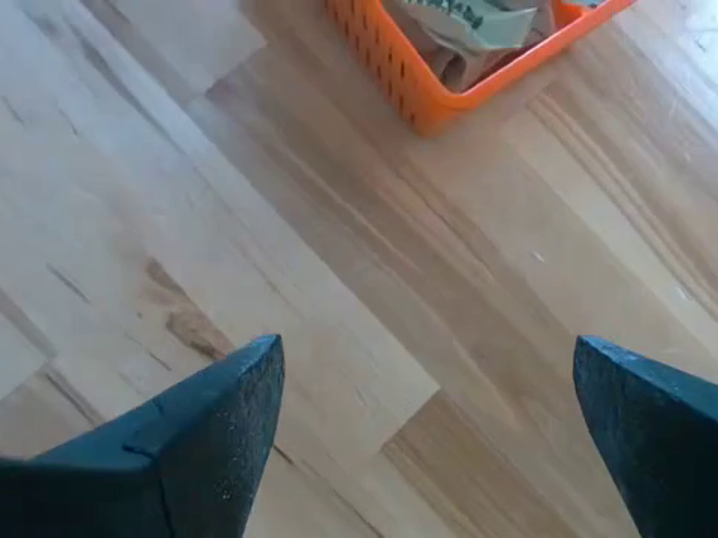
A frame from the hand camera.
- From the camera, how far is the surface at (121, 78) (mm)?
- 192 millimeters
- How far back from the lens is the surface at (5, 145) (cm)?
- 18.5 centimeters
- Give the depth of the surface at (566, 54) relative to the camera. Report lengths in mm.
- 203 millimeters
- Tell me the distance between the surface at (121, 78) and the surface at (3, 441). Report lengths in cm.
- 13.6 centimeters
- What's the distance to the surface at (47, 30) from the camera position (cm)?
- 19.3 centimeters
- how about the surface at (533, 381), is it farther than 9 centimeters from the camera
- yes
